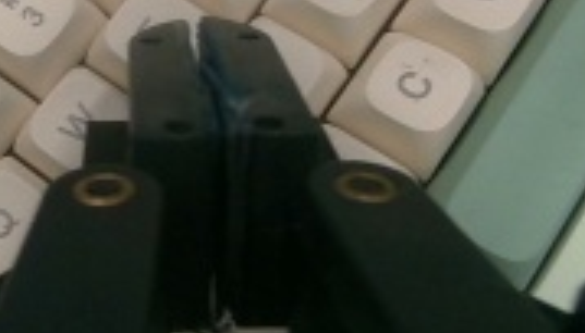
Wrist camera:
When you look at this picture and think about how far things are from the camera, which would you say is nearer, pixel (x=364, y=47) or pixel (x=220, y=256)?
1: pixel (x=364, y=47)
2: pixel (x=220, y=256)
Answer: 2
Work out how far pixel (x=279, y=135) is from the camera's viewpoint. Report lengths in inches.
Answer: 3 inches
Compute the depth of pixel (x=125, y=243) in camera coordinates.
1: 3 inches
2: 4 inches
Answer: 1
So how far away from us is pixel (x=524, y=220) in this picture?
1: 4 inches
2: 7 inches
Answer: 1
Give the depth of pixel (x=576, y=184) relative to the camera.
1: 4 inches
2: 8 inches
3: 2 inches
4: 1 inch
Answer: 1
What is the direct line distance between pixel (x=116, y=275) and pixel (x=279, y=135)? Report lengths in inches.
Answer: 1 inch
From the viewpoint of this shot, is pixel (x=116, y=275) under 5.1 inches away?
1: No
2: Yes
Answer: 2
